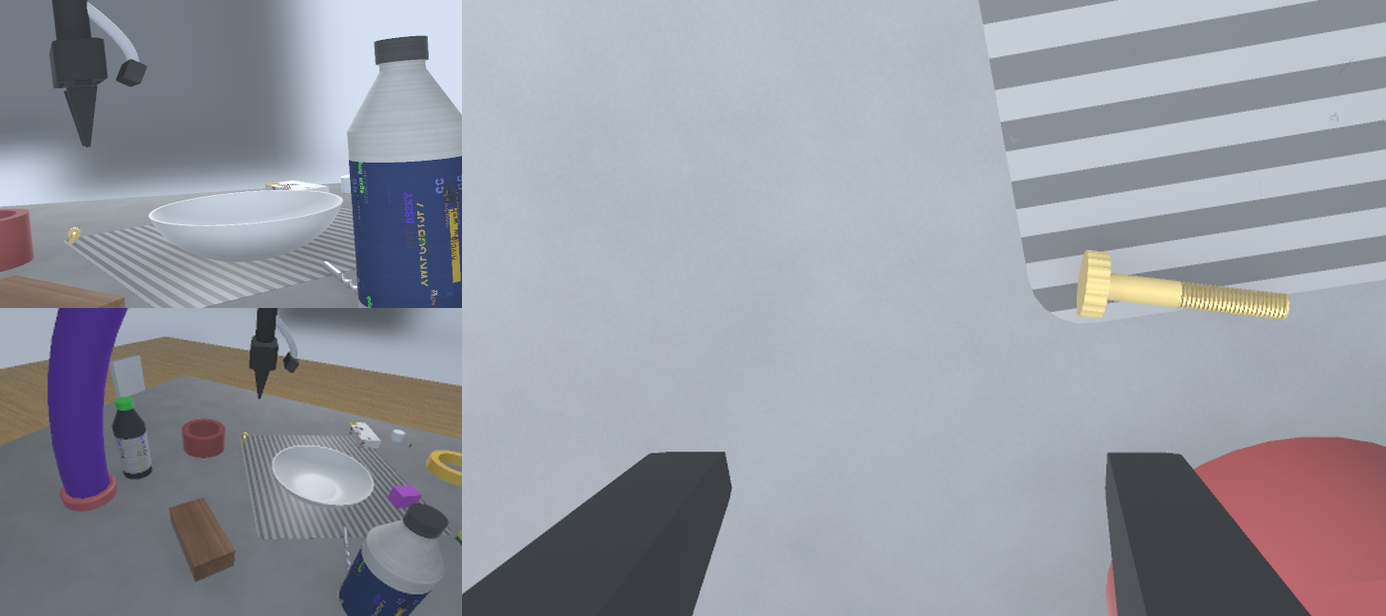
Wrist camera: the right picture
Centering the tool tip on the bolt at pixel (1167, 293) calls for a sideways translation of 4cm right.
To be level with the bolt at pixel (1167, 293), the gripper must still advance 9cm.
